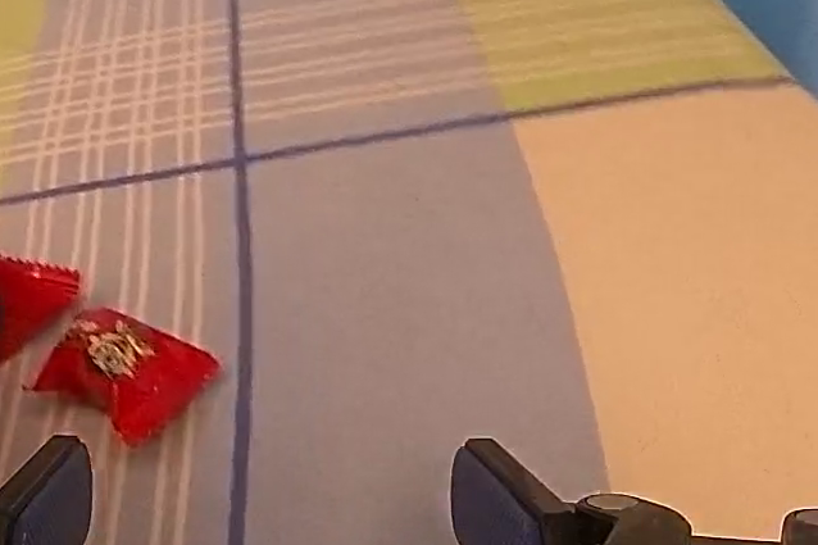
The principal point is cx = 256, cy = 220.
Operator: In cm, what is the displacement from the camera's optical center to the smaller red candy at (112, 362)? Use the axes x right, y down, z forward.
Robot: (-3.5, 3.0, 20.7)
